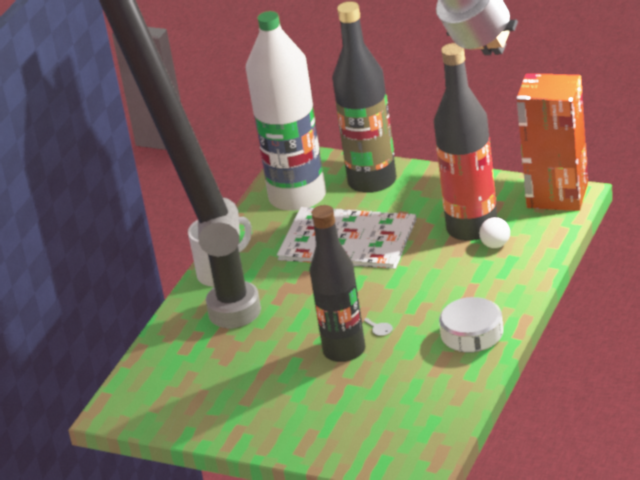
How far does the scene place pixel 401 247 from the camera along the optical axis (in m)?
3.14

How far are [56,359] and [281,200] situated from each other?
18.61 inches

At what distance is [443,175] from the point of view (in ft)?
10.18

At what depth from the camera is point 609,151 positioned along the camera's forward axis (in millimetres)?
4757

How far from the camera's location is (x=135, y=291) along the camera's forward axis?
366.0cm

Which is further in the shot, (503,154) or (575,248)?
(503,154)

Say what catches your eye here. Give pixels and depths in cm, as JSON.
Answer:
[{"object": "bottle", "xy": [284, 118], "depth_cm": 317.4}]

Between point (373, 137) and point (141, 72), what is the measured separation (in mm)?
515

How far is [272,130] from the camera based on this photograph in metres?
3.19

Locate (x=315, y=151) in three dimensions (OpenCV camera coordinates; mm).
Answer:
(-7, -132, 3237)

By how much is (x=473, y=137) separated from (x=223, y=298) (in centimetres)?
41.6

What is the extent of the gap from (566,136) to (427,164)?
0.29m

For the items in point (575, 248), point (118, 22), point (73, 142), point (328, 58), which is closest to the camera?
point (118, 22)

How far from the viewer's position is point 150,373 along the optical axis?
2995 mm

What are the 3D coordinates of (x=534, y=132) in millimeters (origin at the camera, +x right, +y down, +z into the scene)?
(307, -154, 3111)

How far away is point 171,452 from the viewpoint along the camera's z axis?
286.3 cm

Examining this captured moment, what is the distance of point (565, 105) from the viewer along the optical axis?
3069 mm

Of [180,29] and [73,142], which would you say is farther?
[180,29]
